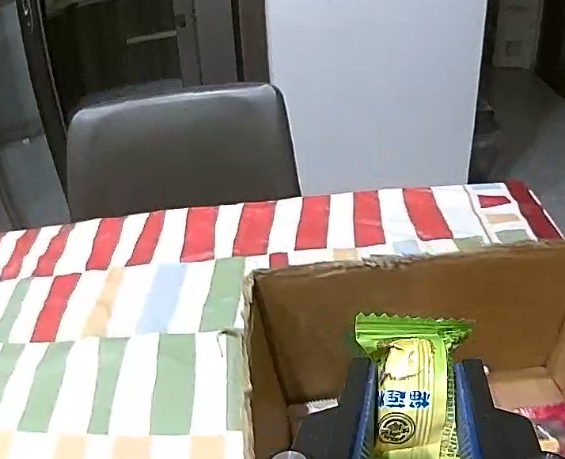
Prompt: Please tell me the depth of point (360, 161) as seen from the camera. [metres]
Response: 1.452 m.

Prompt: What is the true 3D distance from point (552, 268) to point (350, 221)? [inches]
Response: 12.3 in.

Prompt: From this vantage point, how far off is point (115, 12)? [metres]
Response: 3.008 m.

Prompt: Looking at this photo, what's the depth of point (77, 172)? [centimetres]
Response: 73.1 cm.

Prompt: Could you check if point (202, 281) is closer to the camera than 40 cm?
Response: No.

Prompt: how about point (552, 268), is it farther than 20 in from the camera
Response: No.

